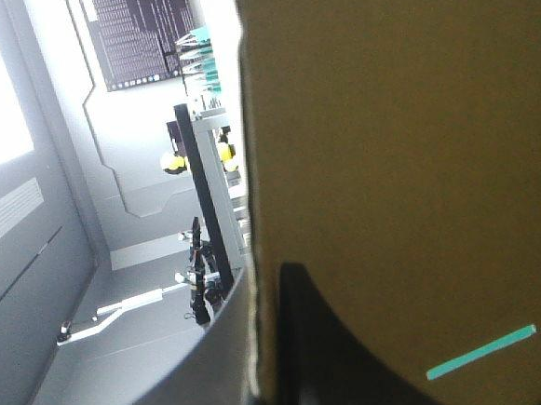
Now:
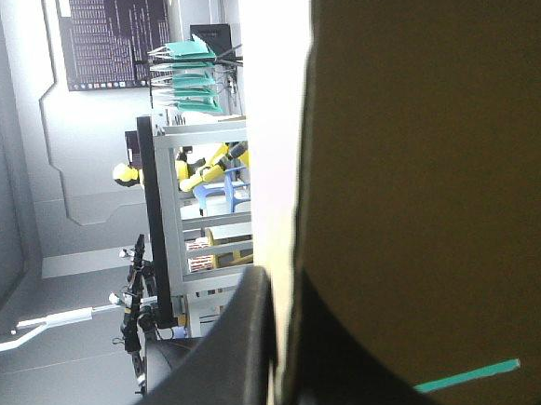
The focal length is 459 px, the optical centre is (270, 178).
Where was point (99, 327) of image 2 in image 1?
[170, 306]
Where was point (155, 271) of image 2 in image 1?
[214, 249]
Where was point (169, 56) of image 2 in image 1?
[195, 42]
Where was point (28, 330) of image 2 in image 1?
[107, 316]
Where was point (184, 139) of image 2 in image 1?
[222, 120]
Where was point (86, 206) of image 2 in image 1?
[141, 199]
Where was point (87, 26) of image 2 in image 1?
[114, 27]
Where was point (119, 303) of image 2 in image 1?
[185, 281]
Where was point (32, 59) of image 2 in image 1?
[69, 66]
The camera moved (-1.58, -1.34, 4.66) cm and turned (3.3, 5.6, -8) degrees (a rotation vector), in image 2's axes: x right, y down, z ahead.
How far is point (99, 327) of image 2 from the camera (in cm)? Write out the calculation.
In image 1: (170, 306)
Lens distortion: small
Corrected for the turn = (170, 306) rotated by (-3.3, -5.6, 8) degrees = (100, 320)
Disparity in y = 320 - 327 = -7 px, too small to triangulate
Depth ≈ 394.3 cm
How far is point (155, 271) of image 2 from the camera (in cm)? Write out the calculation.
In image 1: (214, 249)
Lens distortion: small
Corrected for the turn = (214, 249) rotated by (-3.3, -5.6, 8) degrees = (156, 266)
Disparity in y = 266 - 271 = -5 px, too small to triangulate
Depth ≈ 181.1 cm
